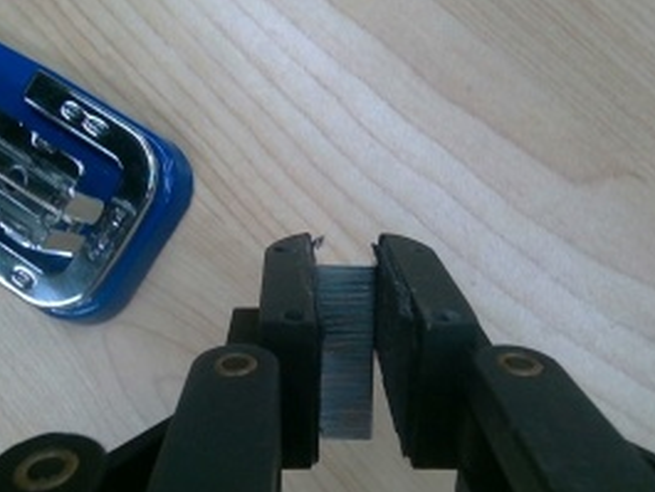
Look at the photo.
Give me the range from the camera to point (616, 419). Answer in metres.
0.141 metres.
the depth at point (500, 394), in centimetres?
6.6 centimetres.
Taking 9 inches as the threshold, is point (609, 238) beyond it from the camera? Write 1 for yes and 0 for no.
0
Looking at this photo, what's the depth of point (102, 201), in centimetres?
13.8 centimetres.
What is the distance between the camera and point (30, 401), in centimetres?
14.8 centimetres.
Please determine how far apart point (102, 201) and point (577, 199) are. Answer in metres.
0.125 metres.
